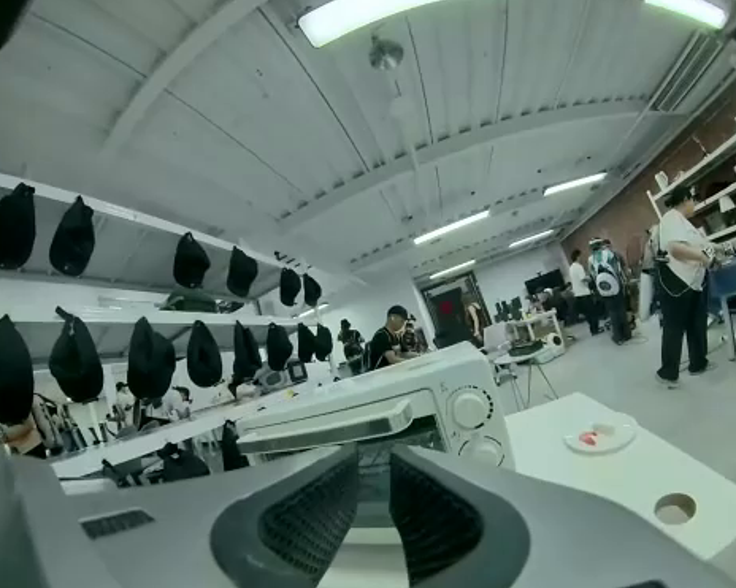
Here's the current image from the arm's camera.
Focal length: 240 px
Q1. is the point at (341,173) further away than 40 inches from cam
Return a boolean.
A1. True

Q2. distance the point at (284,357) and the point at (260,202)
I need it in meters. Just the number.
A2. 1.86

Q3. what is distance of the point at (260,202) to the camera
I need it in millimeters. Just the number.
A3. 2360

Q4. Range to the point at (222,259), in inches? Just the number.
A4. 49

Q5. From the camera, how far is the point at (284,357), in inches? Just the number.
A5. 48

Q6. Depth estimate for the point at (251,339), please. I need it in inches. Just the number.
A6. 41

